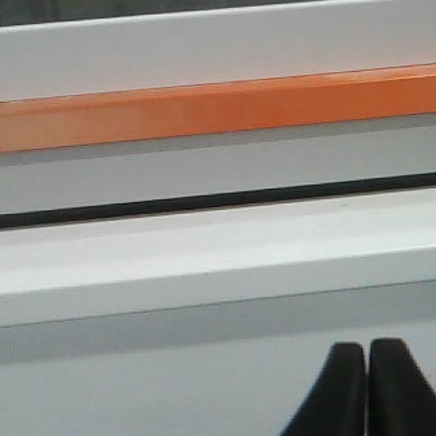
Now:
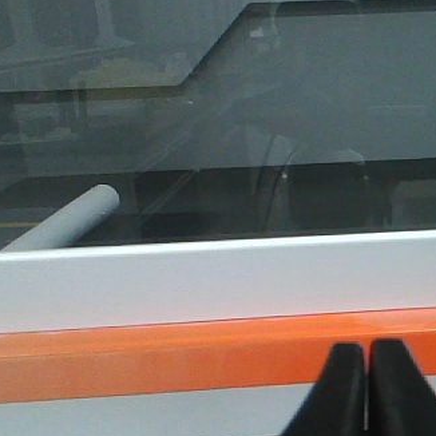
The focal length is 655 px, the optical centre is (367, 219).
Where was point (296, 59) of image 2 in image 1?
out of view
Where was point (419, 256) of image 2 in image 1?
[383, 14]
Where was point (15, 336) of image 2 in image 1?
[28, 101]
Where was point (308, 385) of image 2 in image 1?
[291, 141]
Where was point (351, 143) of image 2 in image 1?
hidden
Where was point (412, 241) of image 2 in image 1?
out of view
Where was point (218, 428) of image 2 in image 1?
[215, 185]
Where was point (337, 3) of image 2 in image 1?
out of view
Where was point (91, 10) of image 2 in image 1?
out of view
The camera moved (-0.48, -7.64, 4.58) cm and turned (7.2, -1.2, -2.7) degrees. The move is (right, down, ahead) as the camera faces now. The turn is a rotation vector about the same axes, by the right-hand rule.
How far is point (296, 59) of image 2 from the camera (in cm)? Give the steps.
In image 1: out of view, so can't triangulate
Depth ≈ 97.4 cm
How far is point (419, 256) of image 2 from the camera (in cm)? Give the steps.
In image 1: (383, 14)
Lens distortion: small
Corrected for the turn = (383, 14) rotated by (-7.2, 1.2, 2.7) degrees = (404, 102)
Parallax in y = 102 - 256 = -154 px
Pixels from centre = 102 - 219 = -117 px
Depth = (focal length · move down - pixels from centre · move ahead) / parallax = (655 · (-7.64) - (-117) · 4.58) / (-154) = (-5004.2 - (-535.86)) / (-154) = -4468.34 / (-154) = 29.0 cm
